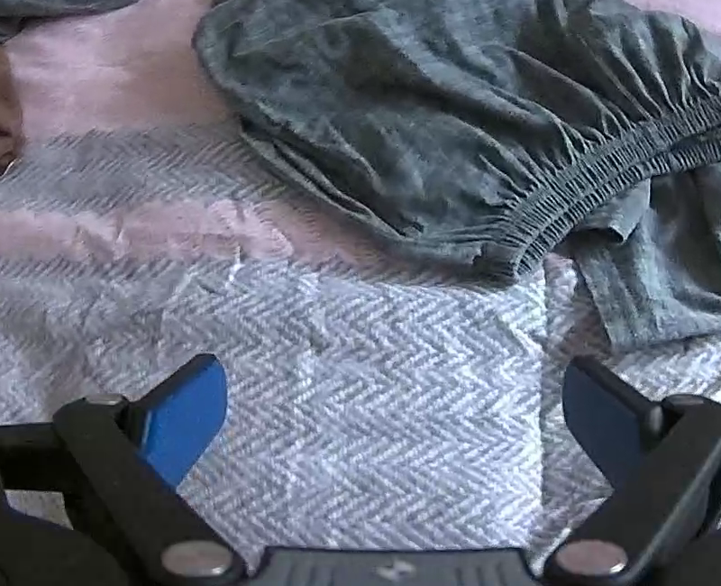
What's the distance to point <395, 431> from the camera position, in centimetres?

32.6 centimetres

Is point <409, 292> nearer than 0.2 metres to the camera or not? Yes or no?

No

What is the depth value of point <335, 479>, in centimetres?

31.9 centimetres

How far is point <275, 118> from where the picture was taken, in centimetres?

39.1 centimetres

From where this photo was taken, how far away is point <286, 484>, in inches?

12.6 inches

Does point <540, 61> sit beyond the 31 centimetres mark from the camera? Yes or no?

Yes

